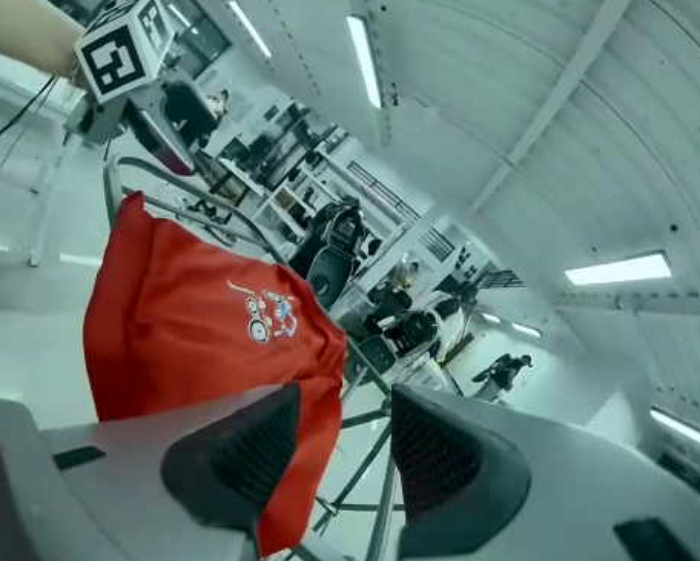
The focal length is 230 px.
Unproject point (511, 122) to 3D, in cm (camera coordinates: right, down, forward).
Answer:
(142.9, -136.8, 155.3)

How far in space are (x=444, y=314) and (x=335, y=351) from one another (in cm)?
147.1

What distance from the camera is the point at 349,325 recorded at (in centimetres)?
370.6

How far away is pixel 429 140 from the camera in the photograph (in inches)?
109.97

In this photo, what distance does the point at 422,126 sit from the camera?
2635 millimetres

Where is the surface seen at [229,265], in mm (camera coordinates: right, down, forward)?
(-206, -26, 368)

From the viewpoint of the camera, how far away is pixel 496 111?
1584mm

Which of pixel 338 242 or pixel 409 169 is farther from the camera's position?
pixel 409 169

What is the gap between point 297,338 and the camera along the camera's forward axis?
0.411 meters

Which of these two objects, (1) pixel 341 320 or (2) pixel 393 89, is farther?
(1) pixel 341 320

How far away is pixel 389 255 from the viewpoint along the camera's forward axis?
362.7cm

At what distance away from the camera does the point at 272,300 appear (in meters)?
0.410

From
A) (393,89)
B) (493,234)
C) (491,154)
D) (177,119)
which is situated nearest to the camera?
(177,119)

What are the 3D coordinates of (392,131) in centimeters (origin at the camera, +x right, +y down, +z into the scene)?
(69.1, -238.1, 330.5)

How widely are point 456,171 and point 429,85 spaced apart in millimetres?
1293

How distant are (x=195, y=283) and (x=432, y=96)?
9.377 ft

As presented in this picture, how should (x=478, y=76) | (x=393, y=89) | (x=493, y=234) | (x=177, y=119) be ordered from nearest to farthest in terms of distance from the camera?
(x=177, y=119), (x=478, y=76), (x=393, y=89), (x=493, y=234)

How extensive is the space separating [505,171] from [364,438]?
9.139ft

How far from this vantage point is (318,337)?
0.461 metres

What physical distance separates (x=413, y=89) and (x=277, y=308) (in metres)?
2.930

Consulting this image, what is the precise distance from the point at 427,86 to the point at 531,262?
2.835m

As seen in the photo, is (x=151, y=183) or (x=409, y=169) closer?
(x=151, y=183)

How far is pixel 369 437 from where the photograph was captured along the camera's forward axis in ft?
6.047
